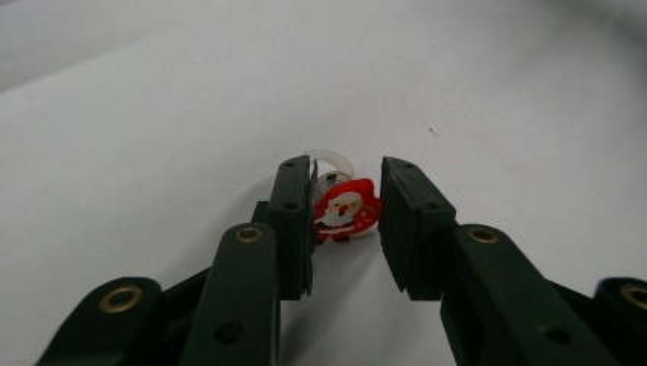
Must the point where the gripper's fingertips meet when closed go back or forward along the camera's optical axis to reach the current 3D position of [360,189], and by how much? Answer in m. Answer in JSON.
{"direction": "back", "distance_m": 0.018}

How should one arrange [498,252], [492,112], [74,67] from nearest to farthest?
[498,252] → [74,67] → [492,112]

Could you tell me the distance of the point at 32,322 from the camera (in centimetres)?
8.4

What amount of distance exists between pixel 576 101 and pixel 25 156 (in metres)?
0.238

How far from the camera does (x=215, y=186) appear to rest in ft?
0.363

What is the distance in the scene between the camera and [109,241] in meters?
0.096

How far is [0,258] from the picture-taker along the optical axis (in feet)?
0.292

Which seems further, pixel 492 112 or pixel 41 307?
pixel 492 112

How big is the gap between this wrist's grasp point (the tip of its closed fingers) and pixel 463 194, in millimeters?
48

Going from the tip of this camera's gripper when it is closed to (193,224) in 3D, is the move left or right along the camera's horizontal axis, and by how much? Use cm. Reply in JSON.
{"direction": "left", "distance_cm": 5.1}

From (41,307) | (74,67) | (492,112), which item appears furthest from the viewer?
(492,112)

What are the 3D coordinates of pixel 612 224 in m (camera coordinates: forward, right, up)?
(0.138, 0.121, -0.017)

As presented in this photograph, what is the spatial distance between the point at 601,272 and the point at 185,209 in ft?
0.505

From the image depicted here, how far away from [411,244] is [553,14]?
217 mm

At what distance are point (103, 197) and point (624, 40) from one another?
297mm

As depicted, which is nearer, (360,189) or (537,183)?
(360,189)

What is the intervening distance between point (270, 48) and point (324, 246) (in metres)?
0.094

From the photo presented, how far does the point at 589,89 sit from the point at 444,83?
3.54 inches

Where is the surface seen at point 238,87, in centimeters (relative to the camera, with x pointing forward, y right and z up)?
(13.2, -3.4, 3.8)

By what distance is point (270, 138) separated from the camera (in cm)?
12.4

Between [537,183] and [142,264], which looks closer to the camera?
[142,264]

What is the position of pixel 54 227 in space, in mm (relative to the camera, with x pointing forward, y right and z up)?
(95, -78, -13)

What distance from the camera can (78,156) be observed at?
0.106 meters

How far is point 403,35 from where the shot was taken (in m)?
0.168

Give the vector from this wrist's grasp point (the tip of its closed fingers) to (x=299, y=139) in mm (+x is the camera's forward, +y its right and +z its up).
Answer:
(14, -19, 19)

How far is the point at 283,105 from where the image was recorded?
0.132 m

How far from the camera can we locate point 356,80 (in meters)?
0.147
